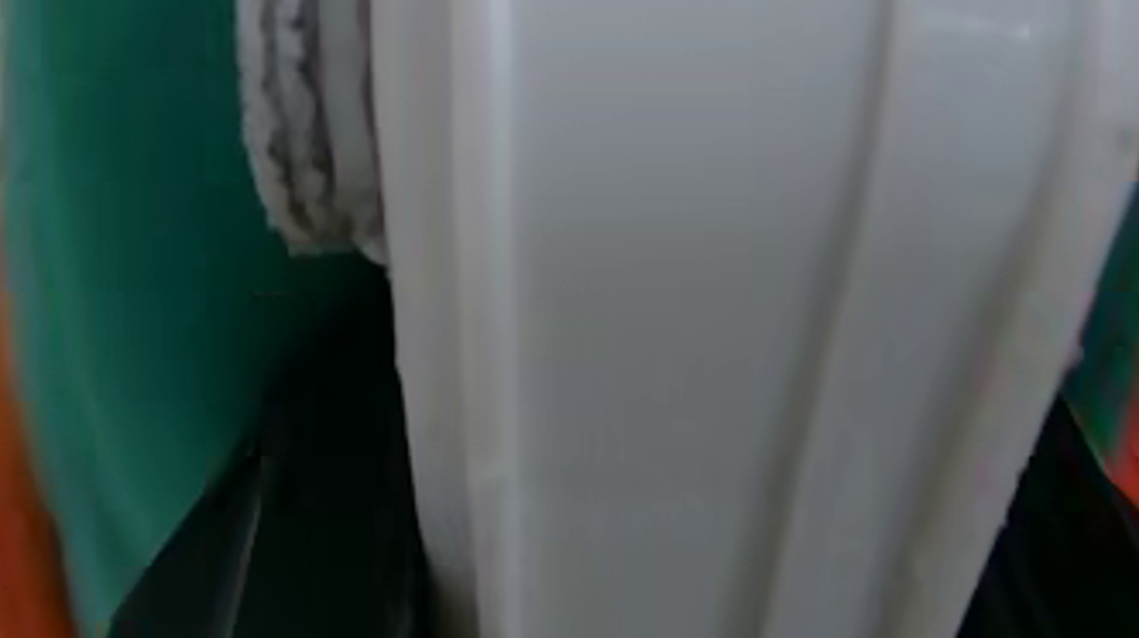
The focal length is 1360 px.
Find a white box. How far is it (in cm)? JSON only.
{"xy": [759, 200], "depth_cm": 5.5}
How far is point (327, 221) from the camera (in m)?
0.07
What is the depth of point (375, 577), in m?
0.06
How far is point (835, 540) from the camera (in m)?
0.06
